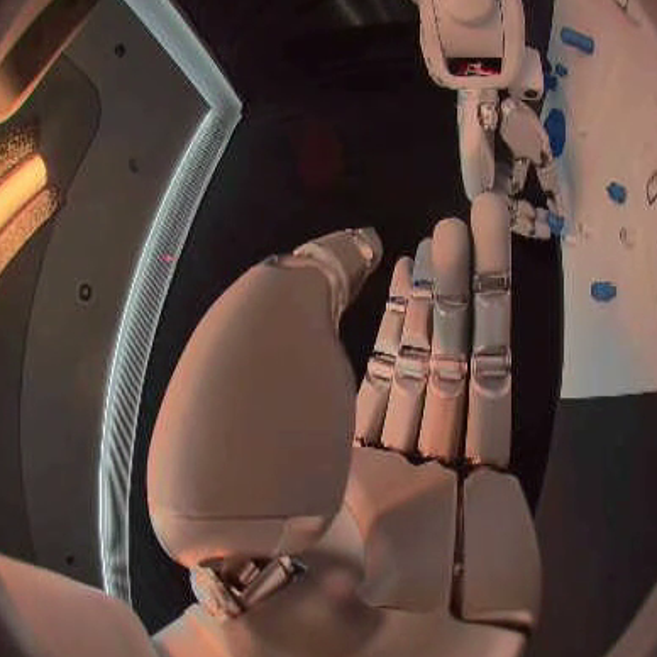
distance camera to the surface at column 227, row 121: 139 cm
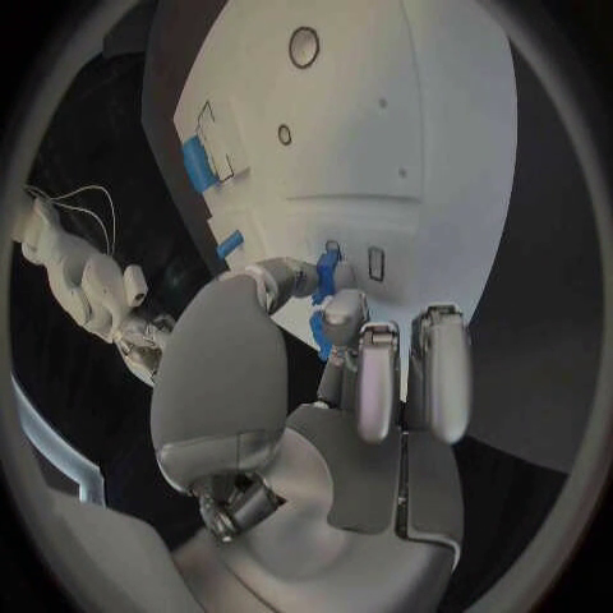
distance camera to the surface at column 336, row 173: 10 cm
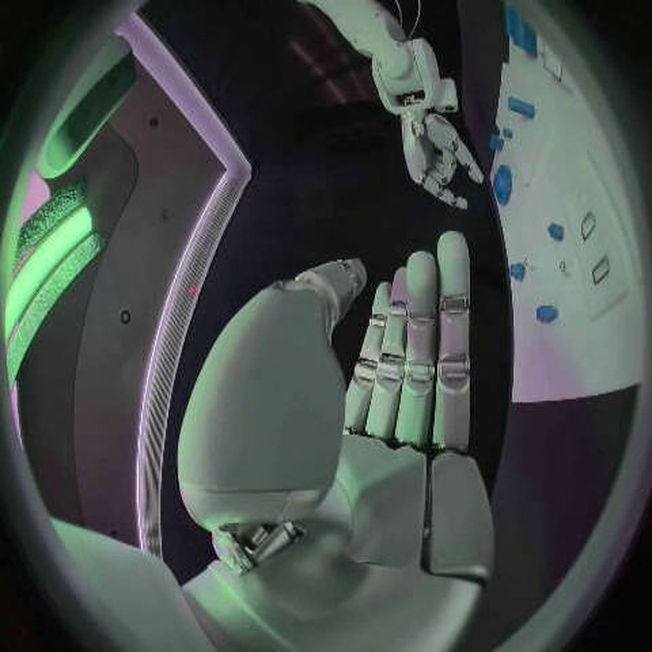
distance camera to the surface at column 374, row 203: 90 cm
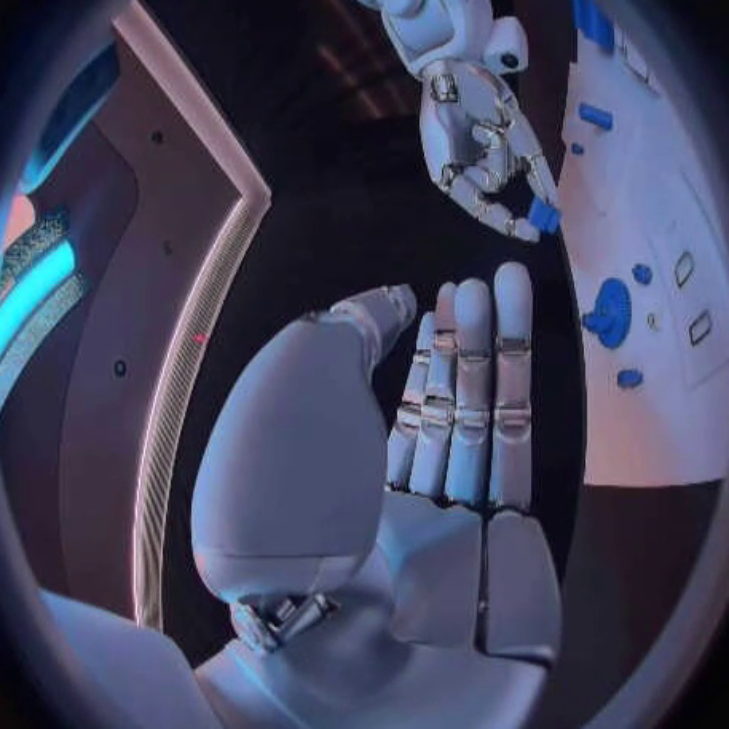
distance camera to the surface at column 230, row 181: 126 cm
